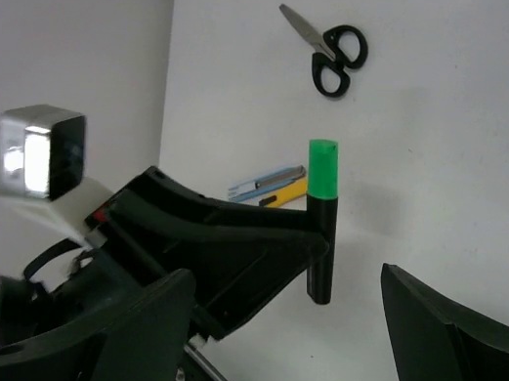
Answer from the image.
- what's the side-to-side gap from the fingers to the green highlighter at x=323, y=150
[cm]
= right: 1.9
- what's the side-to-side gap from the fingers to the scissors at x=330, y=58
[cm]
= right: 3.5
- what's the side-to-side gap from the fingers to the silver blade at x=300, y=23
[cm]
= right: 0.6
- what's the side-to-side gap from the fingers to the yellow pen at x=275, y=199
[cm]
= left: 2.1
